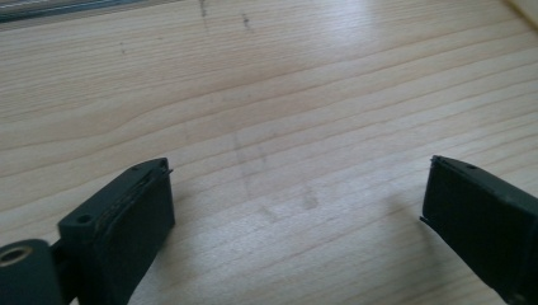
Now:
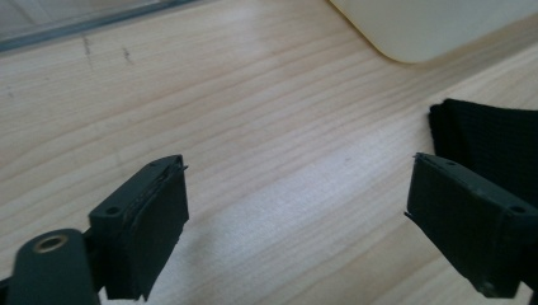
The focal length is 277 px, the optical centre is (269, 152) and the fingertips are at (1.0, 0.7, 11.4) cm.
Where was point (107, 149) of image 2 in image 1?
[223, 126]
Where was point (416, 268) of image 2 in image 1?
out of view
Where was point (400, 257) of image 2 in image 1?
out of view
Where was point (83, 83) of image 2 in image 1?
[197, 47]
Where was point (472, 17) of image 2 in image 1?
out of view
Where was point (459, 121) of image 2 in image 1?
out of view
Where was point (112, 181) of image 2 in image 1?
[227, 166]
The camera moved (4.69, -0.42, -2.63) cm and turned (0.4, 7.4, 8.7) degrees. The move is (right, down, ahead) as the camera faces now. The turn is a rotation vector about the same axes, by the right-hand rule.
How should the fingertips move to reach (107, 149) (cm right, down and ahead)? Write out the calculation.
Same point in image 1: (223, 126)
Lens distortion: small
Without the rotation = (223, 126) rotated by (-0.4, -7.4, -8.7) degrees = (182, 137)
Disparity in x = 182 - 107 = 75 px
Pixels from centre = 182 - 269 = -87 px
Depth = (focal length × move right - pixels from centre × move ahead) / disparity = (277 × 4.69 - (-87) × (-2.63)) / 75 = (1299.13 - 228.81) / 75 = 1070.32 / 75 = 14.3 cm
Right of the camera = (x - centre x) × depth / focal length = (107 - 269) × 14.3 / 277 = -8.4 cm
Down from the camera = (y - centre y) × depth / focal length = (149 - 152) × 14.3 / 277 = -0.2 cm
From the fingertips = (right, down, depth) - fingertips = (-8.4, -0.2, 14.3) - (1.0, 0.7, 11.4) = (-9.4, -0.9, 2.9) cm
Between the fingers? no
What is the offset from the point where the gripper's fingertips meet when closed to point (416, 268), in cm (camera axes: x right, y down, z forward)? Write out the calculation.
Same point in image 1: out of view, so can't triangulate
Estimated depth ≈ 12.2 cm
Right of the camera ≈ 6.6 cm
Down from the camera ≈ 5.2 cm
From the fingertips = (right, down, depth) - fingertips = (6.6, 5.2, 12.2) - (1.0, 0.7, 11.4) = (5.6, 4.5, 0.8) cm
Between the fingers? no
